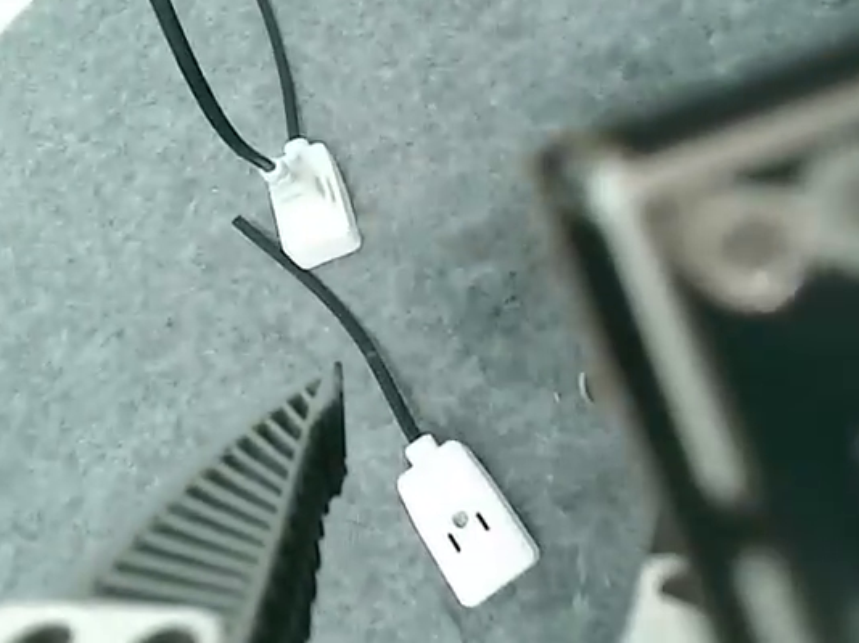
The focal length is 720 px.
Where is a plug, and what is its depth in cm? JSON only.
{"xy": [468, 526], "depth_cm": 24.1}
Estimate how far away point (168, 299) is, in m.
0.32
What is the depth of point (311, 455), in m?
0.10
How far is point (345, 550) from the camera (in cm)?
26.7
